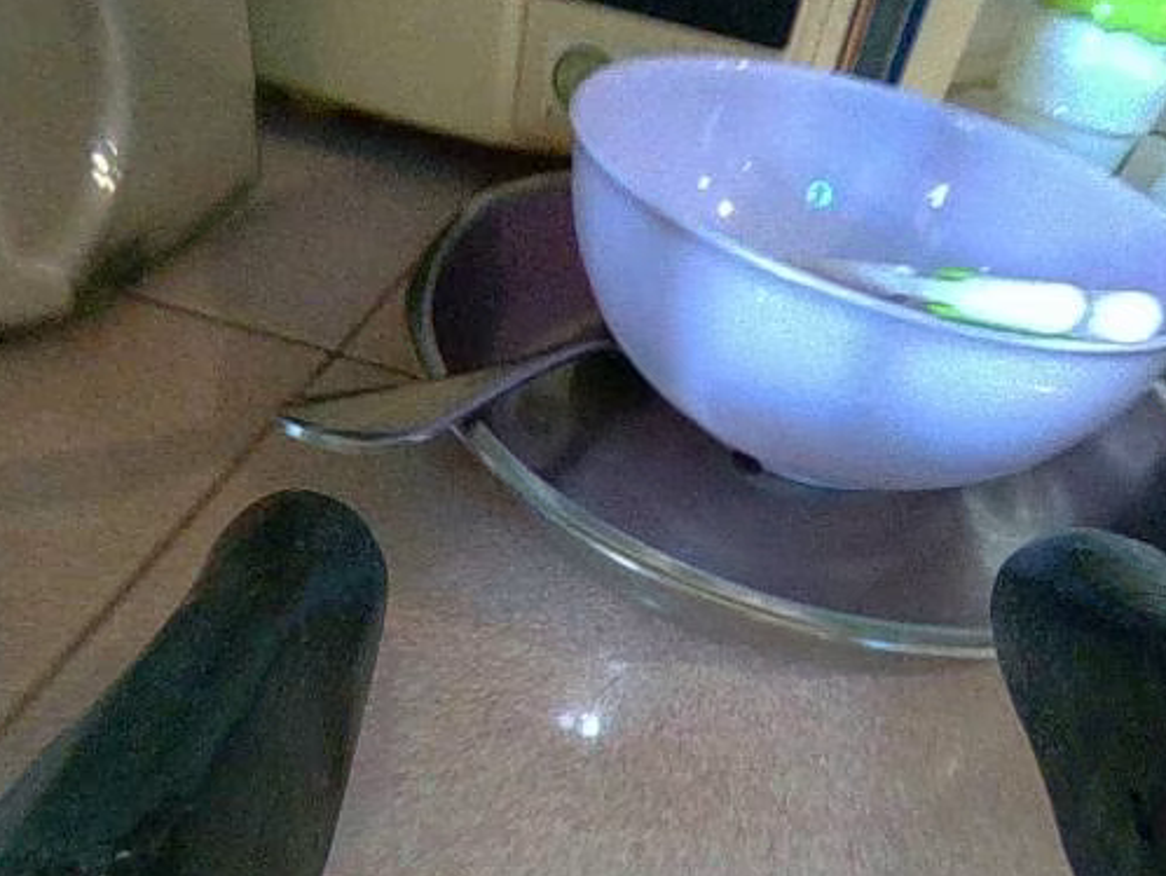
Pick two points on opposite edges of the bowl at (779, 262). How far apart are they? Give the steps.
Physical size ~ 11.2 cm
Edge pixels: (573, 198), (1152, 380)
Size in the image = sqrt((1152 - 573)**2 + (380 - 198)**2) = 607 px
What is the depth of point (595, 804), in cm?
15.6
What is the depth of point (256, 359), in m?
0.221
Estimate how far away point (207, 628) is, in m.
0.074
